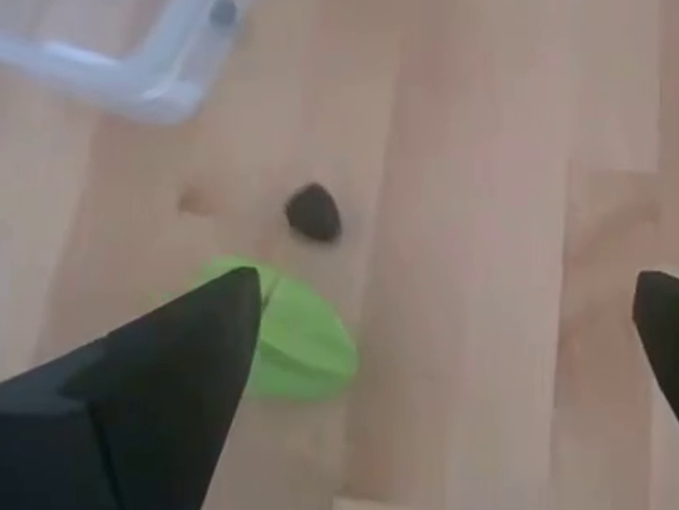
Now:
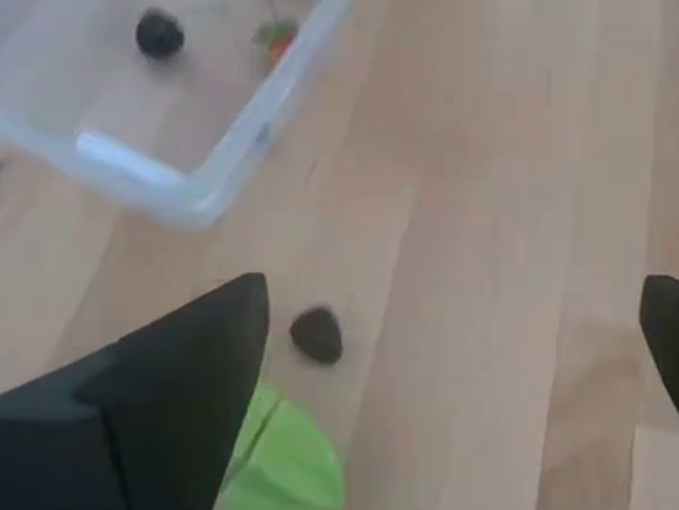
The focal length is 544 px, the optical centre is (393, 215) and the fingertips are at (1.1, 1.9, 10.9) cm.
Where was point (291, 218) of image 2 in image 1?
[271, 99]
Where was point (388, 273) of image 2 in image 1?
[380, 144]
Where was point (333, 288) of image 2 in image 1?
[325, 165]
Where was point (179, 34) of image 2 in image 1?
out of view
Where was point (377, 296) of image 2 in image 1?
[371, 170]
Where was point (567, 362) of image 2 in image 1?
[579, 215]
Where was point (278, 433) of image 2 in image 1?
[282, 309]
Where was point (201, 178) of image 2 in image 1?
[141, 66]
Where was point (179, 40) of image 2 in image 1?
out of view
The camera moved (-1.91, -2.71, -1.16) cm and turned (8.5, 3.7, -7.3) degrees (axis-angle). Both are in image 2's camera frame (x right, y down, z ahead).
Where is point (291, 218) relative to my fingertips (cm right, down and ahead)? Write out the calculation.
In image 1: (271, 99)
Lens distortion: small
Corrected for the turn = (271, 99) rotated by (-8.5, -3.7, 7.3) degrees = (247, 163)
Disparity in y = 163 − 218 = -55 px
Pixels from centre = 163 − 215 = -52 px
Depth = (focal length × move down − pixels from centre × move ahead) ÷ disparity = (544 × (-2.71) − (-52) × (-1.16)) ÷ (-55) = (-1474.24 − 60.32) ÷ (-55) = -1534.56 ÷ (-55) = 27.9 cm
Right of the camera = (x − centre x) × depth ÷ focal length = (291 − 393) × 27.9 ÷ 544 = -5.2 cm
Down from the camera = (y − centre y) × depth ÷ focal length = (218 − 215) × 27.9 ÷ 544 = 0.2 cm
From the fingertips = (right, down, depth) − fingertips = (-5.2, 0.2, 27.9) − (1.1, 1.9, 10.9) = (-6.3, -1.7, 17.0) cm
Between the fingers? no
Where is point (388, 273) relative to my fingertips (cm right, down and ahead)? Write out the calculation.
In image 1: (380, 144)
Lens distortion: small
Corrected for the turn = (380, 144) rotated by (-8.5, -3.7, 7.3) degrees = (349, 222)
Disparity in y = 222 − 273 = -51 px
Pixels from centre = 222 − 215 = 7 px
Depth = (focal length × move down − pixels from centre × move ahead) ÷ disparity = (544 × (-2.71) − 7 × (-1.16)) ÷ (-51) = (-1474.24 − (-8.12)) ÷ (-51) = -1466.12 ÷ (-51) = 28.7 cm
Right of the camera = (x − centre x) × depth ÷ focal length = (388 − 393) × 28.7 ÷ 544 = -0.3 cm
Down from the camera = (y − centre y) × depth ÷ focal length = (273 − 215) × 28.7 ÷ 544 = 3.1 cm
From the fingertips = (right, down, depth) − fingertips = (-0.3, 3.1, 28.7) − (1.1, 1.9, 10.9) = (-1.4, 1.2, 17.8) cm
Between the fingers? no
